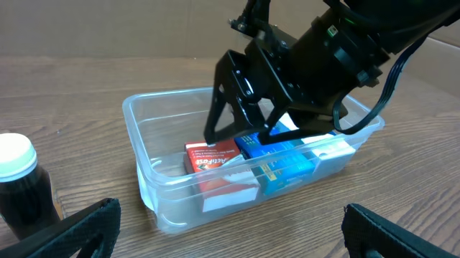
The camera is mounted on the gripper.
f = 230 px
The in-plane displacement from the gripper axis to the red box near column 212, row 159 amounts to 2.3 centimetres to the left and 8.8 centimetres down.
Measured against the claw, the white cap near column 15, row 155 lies left.
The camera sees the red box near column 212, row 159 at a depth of 28.8 centimetres.
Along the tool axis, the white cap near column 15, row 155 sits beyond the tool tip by 5.8 centimetres.
